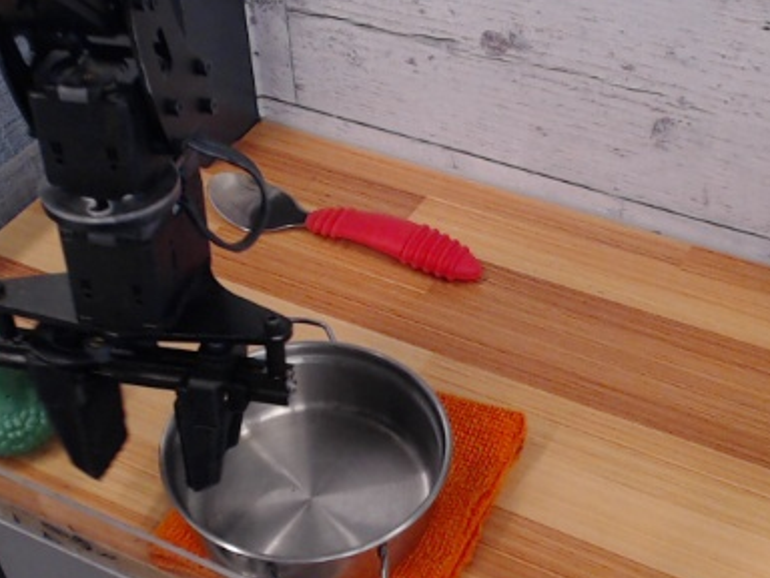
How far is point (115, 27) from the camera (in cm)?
30.5
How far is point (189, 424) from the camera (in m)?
0.39
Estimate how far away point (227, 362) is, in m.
0.38
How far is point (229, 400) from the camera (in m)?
0.39
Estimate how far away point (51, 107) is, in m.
0.33
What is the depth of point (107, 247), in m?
0.35
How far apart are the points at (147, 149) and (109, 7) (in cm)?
5.2
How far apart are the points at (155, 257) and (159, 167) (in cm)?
2.6
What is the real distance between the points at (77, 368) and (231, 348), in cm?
5.2
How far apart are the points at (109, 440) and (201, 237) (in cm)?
8.2
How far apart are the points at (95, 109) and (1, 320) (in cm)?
9.8
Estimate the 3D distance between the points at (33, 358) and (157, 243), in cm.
6.3
